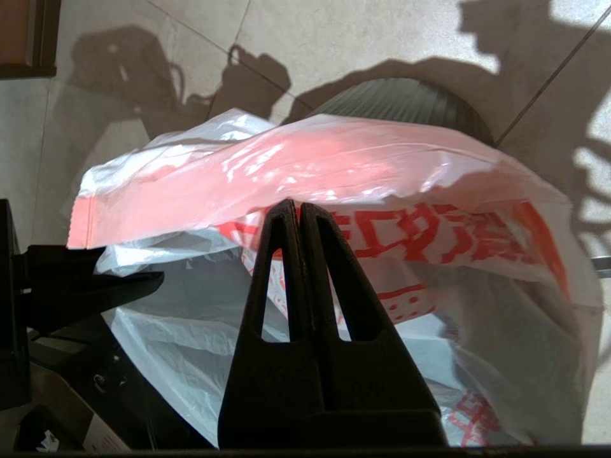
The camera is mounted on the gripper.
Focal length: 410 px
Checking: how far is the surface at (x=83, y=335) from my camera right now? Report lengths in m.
0.508 m
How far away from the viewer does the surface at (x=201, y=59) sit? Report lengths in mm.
517 mm
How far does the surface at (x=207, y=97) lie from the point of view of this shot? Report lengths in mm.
531 mm
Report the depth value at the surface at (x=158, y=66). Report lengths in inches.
21.6 in
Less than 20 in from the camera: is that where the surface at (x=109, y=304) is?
yes
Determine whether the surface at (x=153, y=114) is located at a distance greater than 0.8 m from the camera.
no
